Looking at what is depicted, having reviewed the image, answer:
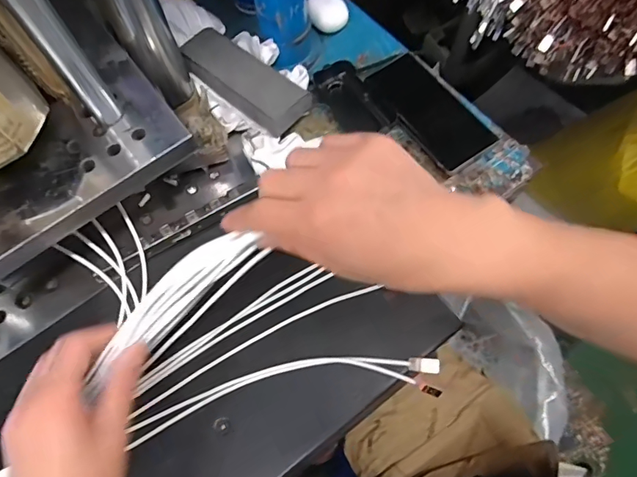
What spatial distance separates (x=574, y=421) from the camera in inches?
45.49

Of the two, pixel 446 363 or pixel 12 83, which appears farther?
pixel 446 363

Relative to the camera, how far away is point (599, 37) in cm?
58.0

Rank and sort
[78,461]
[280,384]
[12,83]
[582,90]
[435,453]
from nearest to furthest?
[78,461] → [12,83] → [435,453] → [280,384] → [582,90]

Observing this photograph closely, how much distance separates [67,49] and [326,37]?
0.333 m

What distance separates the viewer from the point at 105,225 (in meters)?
0.426

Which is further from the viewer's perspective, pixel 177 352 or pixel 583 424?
pixel 583 424

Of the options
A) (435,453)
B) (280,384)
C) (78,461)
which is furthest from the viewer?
(280,384)

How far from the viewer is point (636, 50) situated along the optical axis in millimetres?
541

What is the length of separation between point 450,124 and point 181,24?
340 mm

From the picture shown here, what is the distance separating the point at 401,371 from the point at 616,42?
510 mm

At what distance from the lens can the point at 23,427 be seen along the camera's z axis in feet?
0.822

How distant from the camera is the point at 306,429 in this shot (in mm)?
550

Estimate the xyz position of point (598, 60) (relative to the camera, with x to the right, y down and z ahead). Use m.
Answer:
(0.380, -0.242, 0.610)

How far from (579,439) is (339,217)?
48.99 inches

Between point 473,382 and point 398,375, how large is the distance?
7.64 inches

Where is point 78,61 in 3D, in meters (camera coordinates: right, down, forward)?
(-0.179, -0.131, 0.322)

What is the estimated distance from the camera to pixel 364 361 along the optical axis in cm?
40.7

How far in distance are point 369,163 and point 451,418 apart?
400 millimetres

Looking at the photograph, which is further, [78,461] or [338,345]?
[338,345]

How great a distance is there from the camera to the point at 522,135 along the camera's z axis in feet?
4.606

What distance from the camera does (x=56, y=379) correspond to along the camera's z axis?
0.268 meters

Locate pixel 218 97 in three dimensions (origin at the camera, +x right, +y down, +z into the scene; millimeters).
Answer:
(-114, -160, 493)
